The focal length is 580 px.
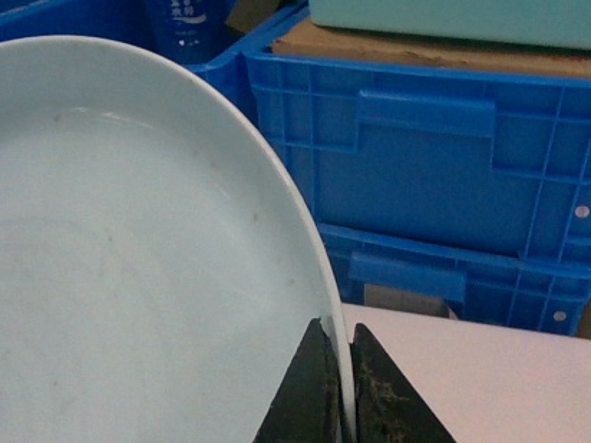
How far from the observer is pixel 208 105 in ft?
0.362

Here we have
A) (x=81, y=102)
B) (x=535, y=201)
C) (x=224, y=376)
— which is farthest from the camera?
(x=535, y=201)

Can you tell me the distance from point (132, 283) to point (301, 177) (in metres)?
0.407

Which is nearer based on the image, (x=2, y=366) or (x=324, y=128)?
(x=2, y=366)

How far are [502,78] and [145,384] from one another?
0.378 metres

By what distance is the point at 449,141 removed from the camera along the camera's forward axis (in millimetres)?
458

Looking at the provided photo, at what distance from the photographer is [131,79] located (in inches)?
4.84

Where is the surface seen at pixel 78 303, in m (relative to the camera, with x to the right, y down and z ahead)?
(-0.049, 0.018, 0.128)

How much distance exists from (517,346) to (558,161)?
6.04 inches

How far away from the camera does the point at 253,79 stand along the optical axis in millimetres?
489

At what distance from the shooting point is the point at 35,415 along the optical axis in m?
0.123

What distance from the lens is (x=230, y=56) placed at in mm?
480

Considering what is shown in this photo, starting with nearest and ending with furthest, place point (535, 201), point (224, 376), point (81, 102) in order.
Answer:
point (224, 376) < point (81, 102) < point (535, 201)

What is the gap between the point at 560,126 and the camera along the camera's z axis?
42.6cm

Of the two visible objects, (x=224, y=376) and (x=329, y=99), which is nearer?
(x=224, y=376)

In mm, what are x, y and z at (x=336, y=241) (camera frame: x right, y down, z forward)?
(38, 19, 544)

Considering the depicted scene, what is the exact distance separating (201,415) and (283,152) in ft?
1.359

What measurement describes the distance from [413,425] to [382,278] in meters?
0.464

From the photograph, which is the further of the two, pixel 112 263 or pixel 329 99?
pixel 329 99

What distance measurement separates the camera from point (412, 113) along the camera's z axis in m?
0.442

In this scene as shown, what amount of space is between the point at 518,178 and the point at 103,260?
0.397 metres

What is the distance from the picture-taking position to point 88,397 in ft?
0.395

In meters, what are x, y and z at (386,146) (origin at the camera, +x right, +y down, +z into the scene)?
(0.075, -0.062, 0.478)
